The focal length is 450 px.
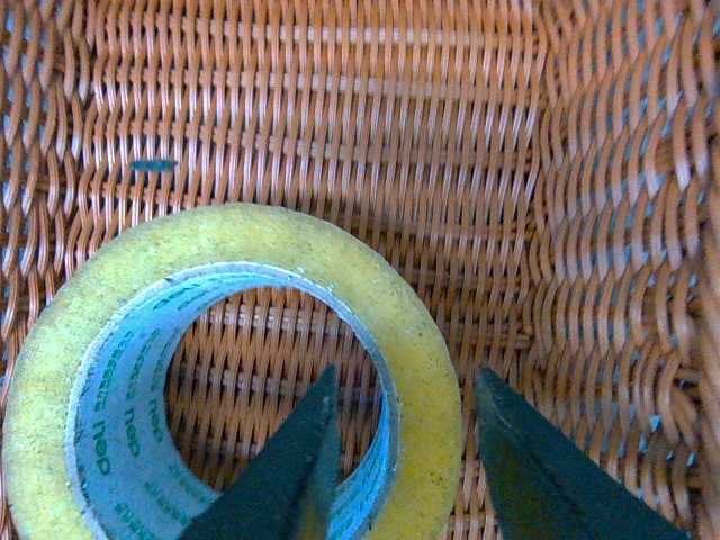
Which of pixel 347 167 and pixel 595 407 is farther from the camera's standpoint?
pixel 347 167

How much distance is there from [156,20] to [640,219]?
0.176 m

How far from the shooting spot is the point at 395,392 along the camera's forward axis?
100 mm

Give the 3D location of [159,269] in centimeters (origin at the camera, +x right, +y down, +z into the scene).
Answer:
(-4.7, -0.1, 10.4)

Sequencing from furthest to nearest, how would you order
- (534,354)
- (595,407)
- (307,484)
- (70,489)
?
(534,354), (595,407), (70,489), (307,484)

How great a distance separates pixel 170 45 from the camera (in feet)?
0.533

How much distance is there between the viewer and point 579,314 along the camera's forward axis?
5.41 inches

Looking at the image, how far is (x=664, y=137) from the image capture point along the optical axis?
12.1cm

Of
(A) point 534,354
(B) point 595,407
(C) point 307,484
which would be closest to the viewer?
(C) point 307,484

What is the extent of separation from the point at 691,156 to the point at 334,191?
0.343 ft

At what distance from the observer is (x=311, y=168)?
16.1 centimetres

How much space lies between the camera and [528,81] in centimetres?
16.2

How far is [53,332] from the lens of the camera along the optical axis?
0.332 feet

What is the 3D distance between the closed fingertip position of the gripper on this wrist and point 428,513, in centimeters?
3.1

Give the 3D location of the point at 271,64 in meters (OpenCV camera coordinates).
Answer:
(-0.032, -0.077, 0.163)

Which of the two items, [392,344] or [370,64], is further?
[370,64]

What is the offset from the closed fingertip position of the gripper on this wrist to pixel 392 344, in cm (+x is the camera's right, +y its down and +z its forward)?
(-0.1, -0.7, 0.0)

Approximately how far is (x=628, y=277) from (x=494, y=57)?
92mm

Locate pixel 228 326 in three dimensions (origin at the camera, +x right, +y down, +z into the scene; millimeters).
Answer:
(-46, 18, 156)

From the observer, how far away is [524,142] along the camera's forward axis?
159mm

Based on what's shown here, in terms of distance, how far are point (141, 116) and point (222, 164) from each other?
34mm

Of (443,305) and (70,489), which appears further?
(443,305)

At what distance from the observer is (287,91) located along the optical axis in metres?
0.162

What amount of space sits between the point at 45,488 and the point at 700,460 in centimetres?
15.0

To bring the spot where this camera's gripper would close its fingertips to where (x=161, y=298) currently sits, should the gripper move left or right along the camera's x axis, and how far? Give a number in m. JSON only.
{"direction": "left", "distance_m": 0.057}

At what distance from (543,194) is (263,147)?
100 millimetres

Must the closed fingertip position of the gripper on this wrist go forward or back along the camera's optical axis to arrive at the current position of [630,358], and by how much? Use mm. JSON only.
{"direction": "forward", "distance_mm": 21}
